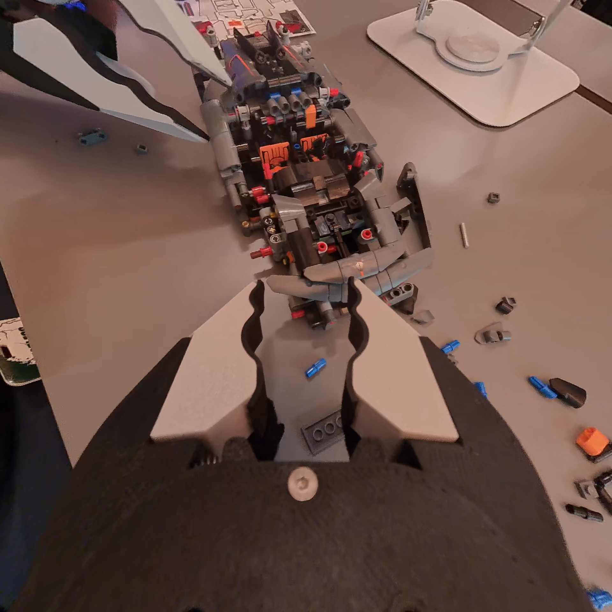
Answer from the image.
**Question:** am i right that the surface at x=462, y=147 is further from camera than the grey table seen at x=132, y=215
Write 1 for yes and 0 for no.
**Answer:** 1

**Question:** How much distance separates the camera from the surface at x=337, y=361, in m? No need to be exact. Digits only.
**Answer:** 0.18

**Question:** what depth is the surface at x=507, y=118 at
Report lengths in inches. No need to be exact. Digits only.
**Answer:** 11

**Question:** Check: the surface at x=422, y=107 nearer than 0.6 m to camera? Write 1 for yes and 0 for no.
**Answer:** 1

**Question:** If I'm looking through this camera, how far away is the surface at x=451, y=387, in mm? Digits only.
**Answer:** 74

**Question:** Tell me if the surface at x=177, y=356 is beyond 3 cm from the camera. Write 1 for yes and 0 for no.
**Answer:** 1

